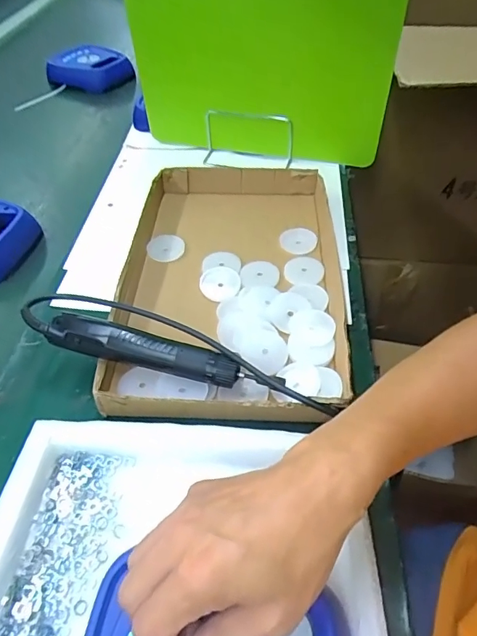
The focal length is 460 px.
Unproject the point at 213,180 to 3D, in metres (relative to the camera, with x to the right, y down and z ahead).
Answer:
(-0.039, -0.215, 0.721)

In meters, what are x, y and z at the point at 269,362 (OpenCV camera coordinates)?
(0.033, 0.048, 0.506)

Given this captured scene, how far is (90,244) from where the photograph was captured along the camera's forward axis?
2.202 ft

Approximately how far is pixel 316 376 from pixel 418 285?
2.543 feet

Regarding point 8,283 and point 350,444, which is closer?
point 350,444

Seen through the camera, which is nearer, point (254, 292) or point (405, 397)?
point (405, 397)

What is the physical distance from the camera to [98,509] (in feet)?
1.266

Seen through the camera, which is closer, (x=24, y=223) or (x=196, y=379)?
(x=196, y=379)

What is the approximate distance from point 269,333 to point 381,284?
723 millimetres

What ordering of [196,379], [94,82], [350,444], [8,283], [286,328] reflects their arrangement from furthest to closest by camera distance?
1. [94,82]
2. [8,283]
3. [286,328]
4. [196,379]
5. [350,444]

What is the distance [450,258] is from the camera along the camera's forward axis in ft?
3.600

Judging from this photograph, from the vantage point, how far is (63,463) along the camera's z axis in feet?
1.354

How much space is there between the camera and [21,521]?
14.79 inches

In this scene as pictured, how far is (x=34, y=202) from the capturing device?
0.732 meters

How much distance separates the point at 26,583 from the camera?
13.71 inches

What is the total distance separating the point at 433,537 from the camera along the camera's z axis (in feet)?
1.770

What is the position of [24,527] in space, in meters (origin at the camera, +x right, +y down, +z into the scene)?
(-0.173, 0.170, 0.374)

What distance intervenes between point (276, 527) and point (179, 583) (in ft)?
0.195

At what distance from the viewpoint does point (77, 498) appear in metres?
0.393

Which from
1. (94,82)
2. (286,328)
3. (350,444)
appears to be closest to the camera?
(350,444)

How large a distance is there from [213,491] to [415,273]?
976mm

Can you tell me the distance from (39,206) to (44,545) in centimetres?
52.1

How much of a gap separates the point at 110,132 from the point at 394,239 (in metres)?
0.663
